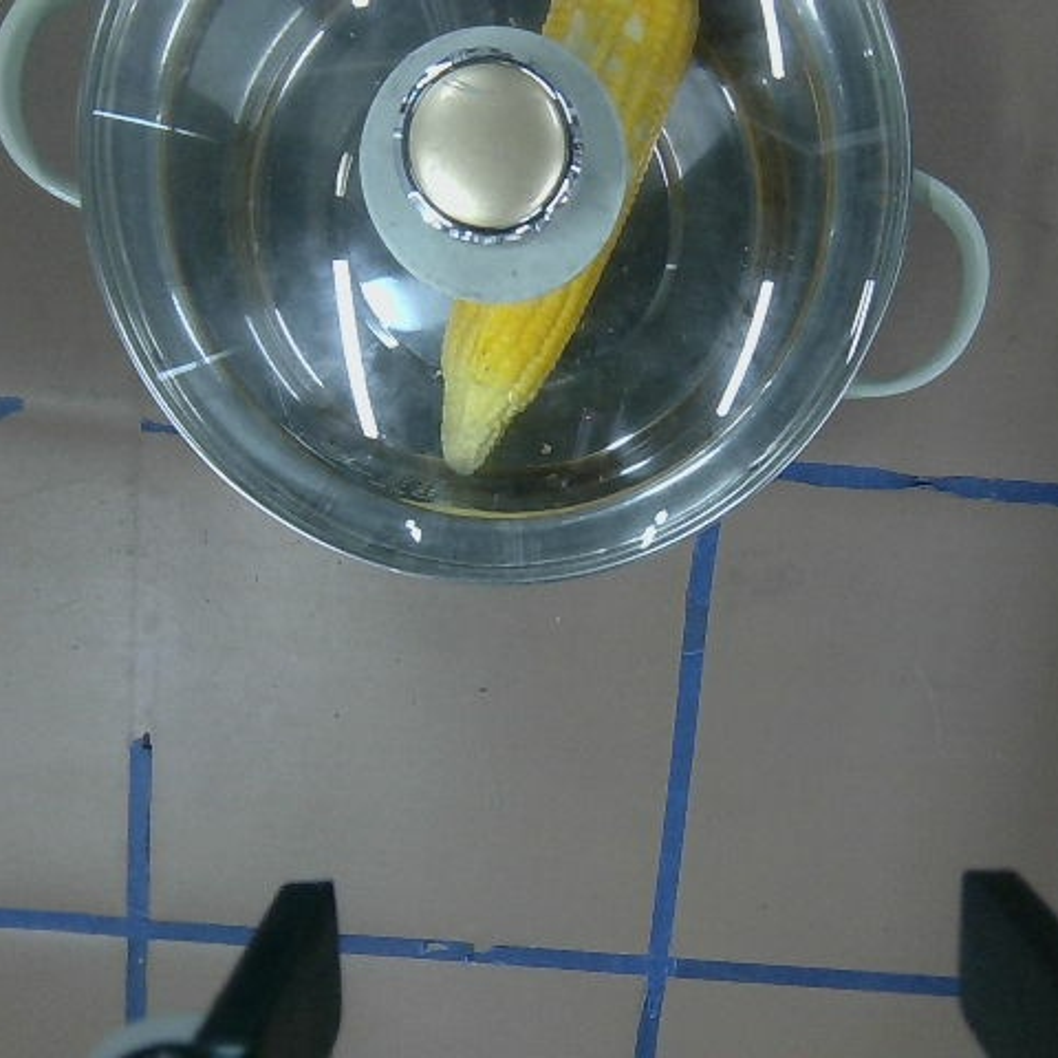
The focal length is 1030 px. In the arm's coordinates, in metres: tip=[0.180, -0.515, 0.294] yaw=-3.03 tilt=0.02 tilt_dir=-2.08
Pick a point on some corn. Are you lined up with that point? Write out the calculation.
Corn: pixel (633, 42)
Going straight down, the gripper lands at: (587, 597)
Offset right in the picture ≈ 0.016 m
Offset up in the picture ≈ 0.197 m
Picture right, in the arm's axes = (cos(yaw), sin(yaw)) = (cos(-3.03), sin(-3.03)) = (-0.994, -0.111)
Picture up, in the arm's axes = (-sin(yaw), cos(yaw)) = (0.111, -0.994)
Move = offset right · picture right + offset up · picture up = 0.016 · (-0.994, -0.111) + 0.197 · (0.111, -0.994) = (0.006, -0.198) m
Goal = tip + move = (0.180, -0.515) + (0.006, -0.198) = (0.186, -0.713) m
Distance to move = √(0.006² + (-0.198)²) = 0.198 m
Lined up (within 0.02 m)? 0.198 ≥ 0.02, so no
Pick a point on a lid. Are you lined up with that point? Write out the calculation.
Lid: pixel (333, 188)
Going straight down, the gripper lands at: (587, 597)
Offset right in the picture ≈ -0.094 m
Offset up in the picture ≈ 0.168 m
Picture right, in the arm's axes = (cos(yaw), sin(yaw)) = (cos(-3.03), sin(-3.03)) = (-0.994, -0.111)
Picture up, in the arm's axes = (-sin(yaw), cos(yaw)) = (0.111, -0.994)
Move = offset right · picture right + offset up · picture up = -0.094 · (-0.994, -0.111) + 0.168 · (0.111, -0.994) = (0.112, -0.157) m
Goal = tip + move = (0.180, -0.515) + (0.112, -0.157) = (0.292, -0.672) m
Distance to move = √(0.112² + (-0.157)²) = 0.193 m
Lined up (within 0.02 m)? 0.193 ≥ 0.02, so no
